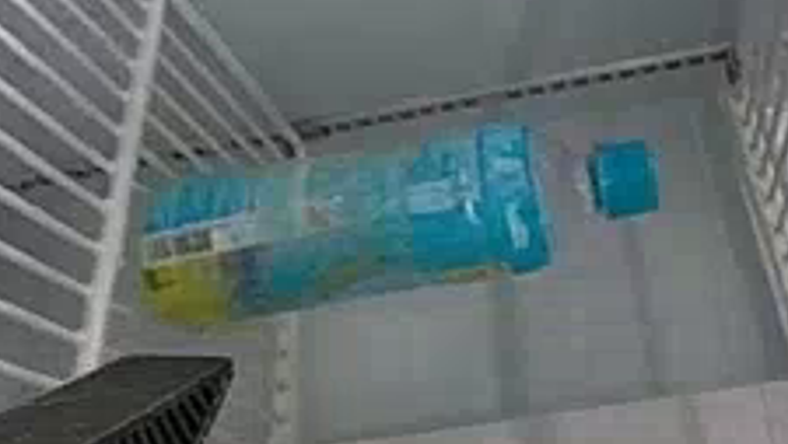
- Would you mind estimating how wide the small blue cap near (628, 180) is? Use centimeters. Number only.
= 2.5
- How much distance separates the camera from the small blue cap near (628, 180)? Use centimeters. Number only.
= 29.0
